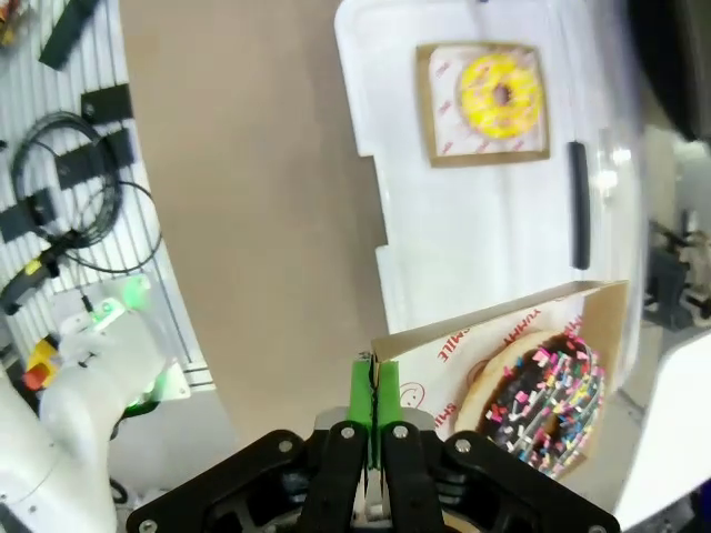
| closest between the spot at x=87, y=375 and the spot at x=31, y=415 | The spot at x=31, y=415 |
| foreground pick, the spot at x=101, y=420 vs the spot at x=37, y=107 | The spot at x=101, y=420 |
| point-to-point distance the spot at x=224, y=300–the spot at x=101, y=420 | 23.7 cm |
